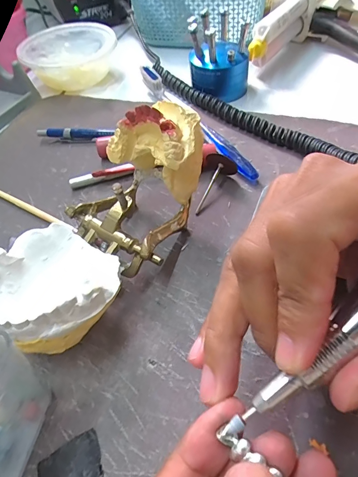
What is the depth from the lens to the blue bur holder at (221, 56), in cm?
33.3
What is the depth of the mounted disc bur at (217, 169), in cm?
25.7
